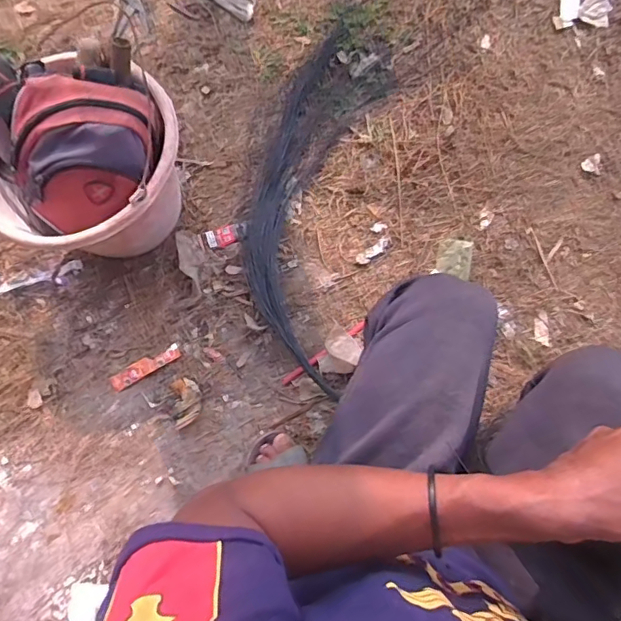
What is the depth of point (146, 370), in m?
0.799
